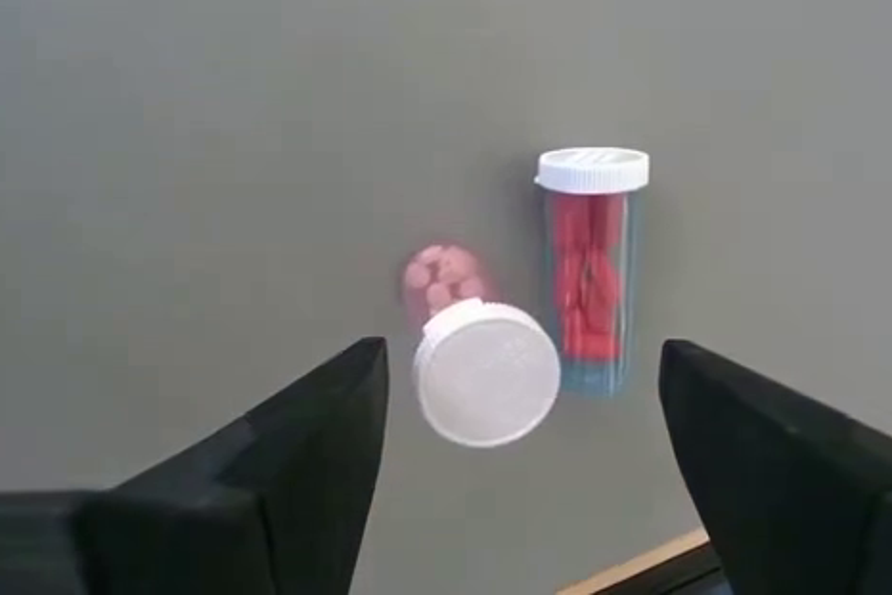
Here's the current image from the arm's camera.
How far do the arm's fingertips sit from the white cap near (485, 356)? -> 0.8 cm
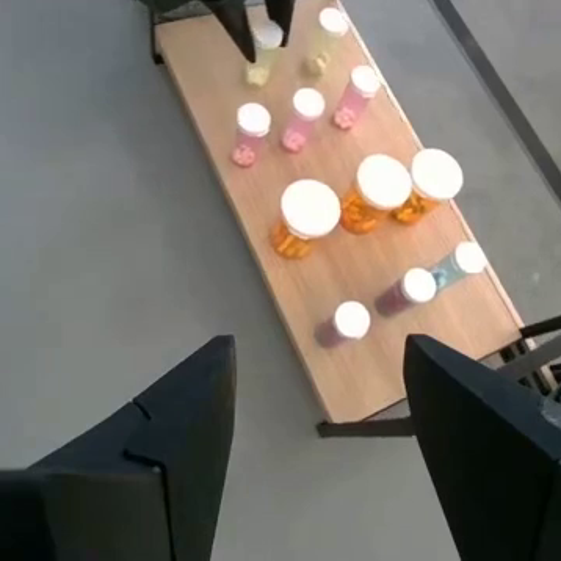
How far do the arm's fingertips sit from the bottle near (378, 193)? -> 29.9 cm
